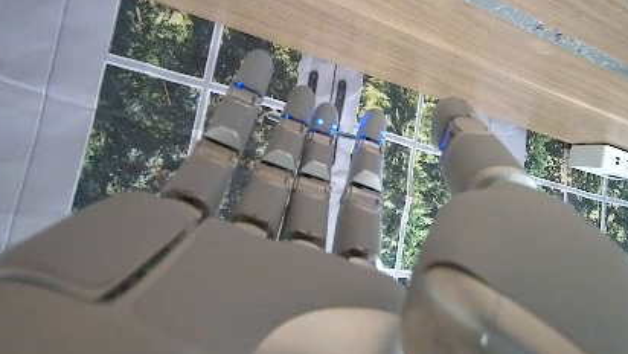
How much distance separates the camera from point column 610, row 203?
716 mm
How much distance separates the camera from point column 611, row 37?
278 mm
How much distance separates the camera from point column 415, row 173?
560 mm
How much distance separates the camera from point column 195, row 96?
464 mm
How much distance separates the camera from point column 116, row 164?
443 mm
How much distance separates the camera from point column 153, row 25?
449 mm
